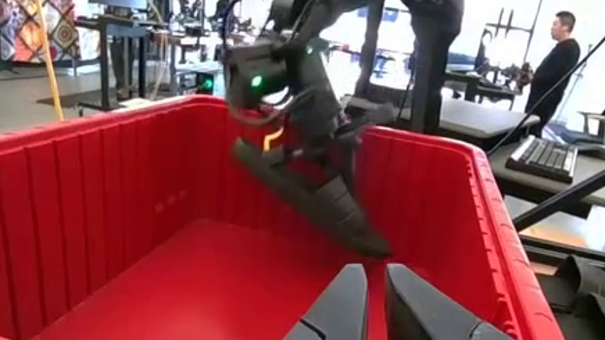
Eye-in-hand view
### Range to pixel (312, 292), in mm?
It's 550 mm away.

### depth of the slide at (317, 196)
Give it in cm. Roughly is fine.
The camera is 56 cm from the slide at (317, 196).

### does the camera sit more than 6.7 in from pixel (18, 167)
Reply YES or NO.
YES.

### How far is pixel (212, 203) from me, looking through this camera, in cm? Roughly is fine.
Close to 69 cm.

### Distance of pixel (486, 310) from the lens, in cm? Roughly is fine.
About 29 cm from the camera.

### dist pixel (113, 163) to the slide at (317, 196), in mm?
roughly 235 mm

